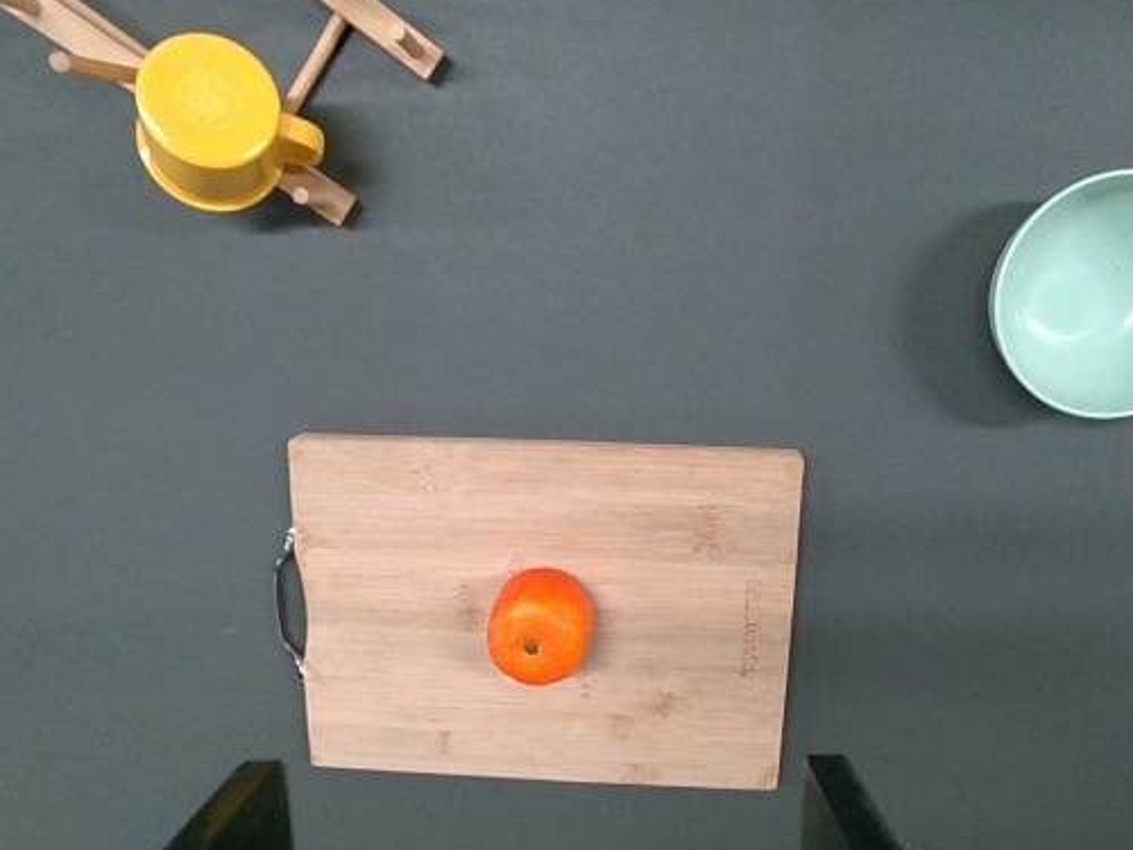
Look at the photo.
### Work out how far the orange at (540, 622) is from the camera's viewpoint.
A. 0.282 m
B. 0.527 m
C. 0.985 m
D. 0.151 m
B. 0.527 m

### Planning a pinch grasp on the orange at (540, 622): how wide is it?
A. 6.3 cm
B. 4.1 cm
A. 6.3 cm

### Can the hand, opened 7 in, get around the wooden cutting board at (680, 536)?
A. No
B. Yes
A. No

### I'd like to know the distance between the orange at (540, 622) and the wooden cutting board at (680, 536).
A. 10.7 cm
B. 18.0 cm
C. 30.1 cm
A. 10.7 cm

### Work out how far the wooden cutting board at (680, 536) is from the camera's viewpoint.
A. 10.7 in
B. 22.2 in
B. 22.2 in

